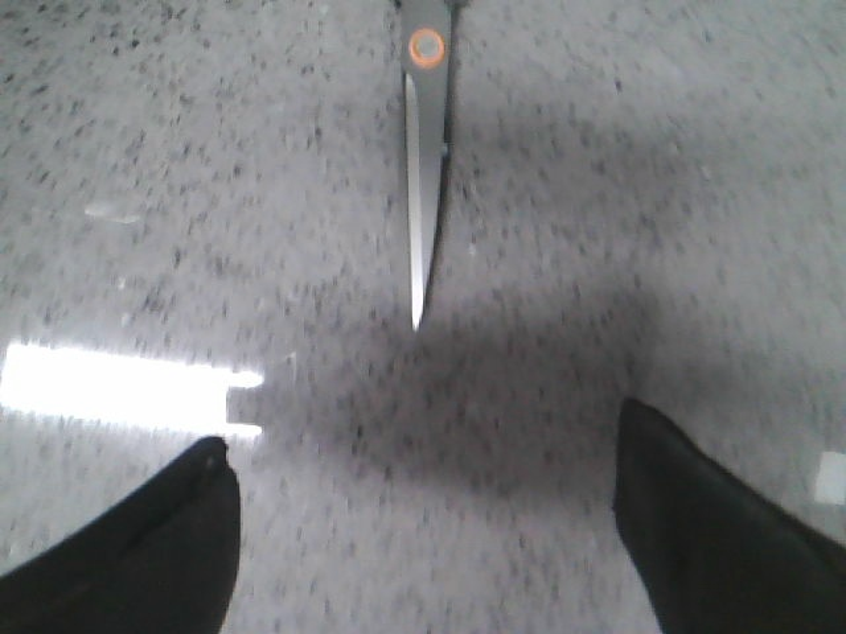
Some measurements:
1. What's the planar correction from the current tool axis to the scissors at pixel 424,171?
Left by 0.2 centimeters and up by 3.8 centimeters.
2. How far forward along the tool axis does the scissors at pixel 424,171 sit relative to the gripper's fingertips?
10.2 centimeters.
